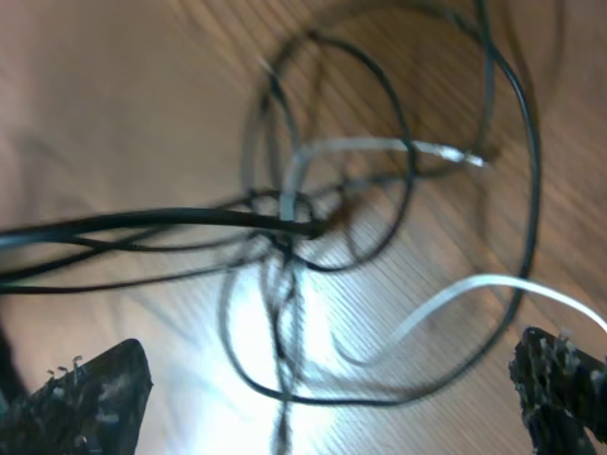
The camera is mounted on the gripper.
the depth at pixel column 228, row 333?
a: 57.0 cm b: 32.5 cm
b: 32.5 cm
From the camera's viewpoint, is pixel column 52, row 402 closer in than pixel column 366, row 436?
a: Yes b: No
a: Yes
Pixel column 328, row 427 is how far from the camera?
a: 11.3 cm b: 18.0 cm c: 28.8 cm
c: 28.8 cm
